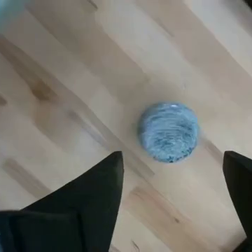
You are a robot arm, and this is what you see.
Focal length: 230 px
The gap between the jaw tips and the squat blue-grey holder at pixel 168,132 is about 0.128 m.
